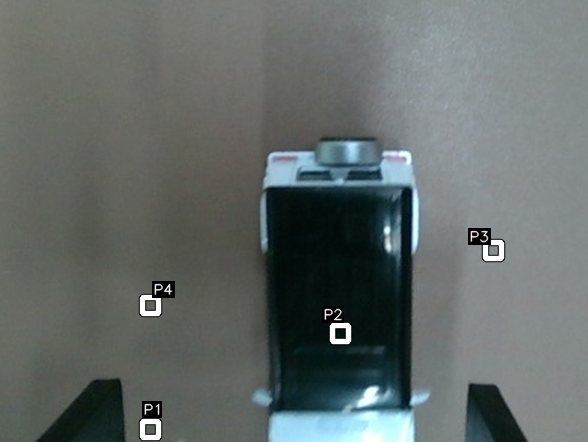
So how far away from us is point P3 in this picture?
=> 218 millimeters.
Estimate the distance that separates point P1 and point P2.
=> Approximately 104 millimeters.
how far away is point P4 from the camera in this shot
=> I'd estimate 229 millimeters.
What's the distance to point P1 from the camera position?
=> Somewhere near 239 millimeters.
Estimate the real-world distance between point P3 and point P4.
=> roughly 132 millimeters
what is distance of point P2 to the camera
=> Depth: 178 millimeters.
